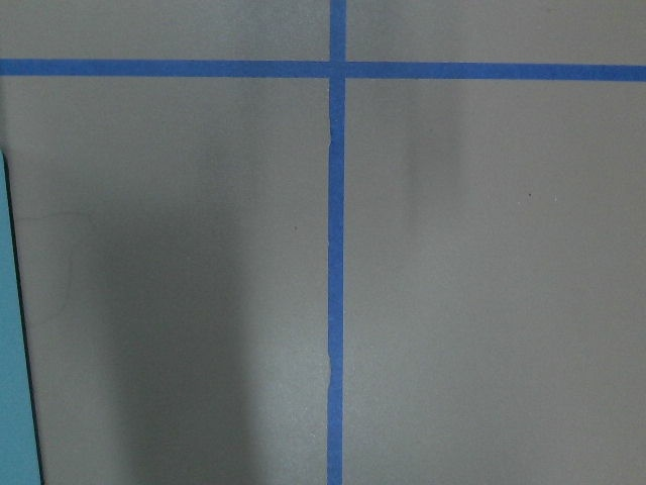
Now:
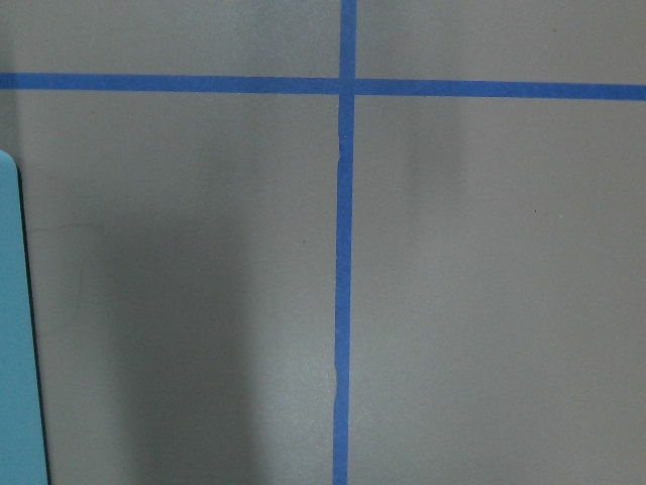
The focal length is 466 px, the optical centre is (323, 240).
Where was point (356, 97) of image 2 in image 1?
[347, 80]
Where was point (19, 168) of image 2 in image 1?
[5, 156]
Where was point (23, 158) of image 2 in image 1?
[9, 145]
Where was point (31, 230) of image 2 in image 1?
[19, 219]
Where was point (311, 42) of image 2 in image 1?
[300, 25]
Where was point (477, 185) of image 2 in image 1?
[471, 169]
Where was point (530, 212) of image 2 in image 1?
[524, 196]
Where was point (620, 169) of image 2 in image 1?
[615, 151]
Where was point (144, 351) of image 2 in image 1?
[136, 340]
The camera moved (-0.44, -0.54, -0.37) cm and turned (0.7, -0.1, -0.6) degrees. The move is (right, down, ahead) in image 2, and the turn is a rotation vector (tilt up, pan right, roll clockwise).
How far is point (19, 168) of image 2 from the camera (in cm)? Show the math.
Match in image 1: (5, 156)
Lens distortion: small
Without the rotation = (5, 156) rotated by (-0.7, 0.1, 0.6) degrees = (8, 159)
Parallax in x = 8 - 19 = -11 px
Pixels from centre = 8 - 323 = -315 px
Depth = (focal length * move right - pixels from centre * move ahead) / parallax = (466 * (-0.44) - (-315) * (-0.37)) / (-11) = (-205.04 - 116.55) / (-11) = -321.59 / (-11) = 29.2 cm
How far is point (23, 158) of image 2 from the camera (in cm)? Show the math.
Match in image 1: (9, 145)
Lens distortion: small
Without the rotation = (9, 145) rotated by (-0.7, 0.1, 0.6) degrees = (12, 148)
Parallax in x = 12 - 23 = -11 px
Pixels from centre = 12 - 323 = -311 px
Depth = (focal length * move right - pixels from centre * move ahead) / parallax = (466 * (-0.44) - (-311) * (-0.37)) / (-11) = (-205.04 - 115.07) / (-11) = -320.11 / (-11) = 29.1 cm
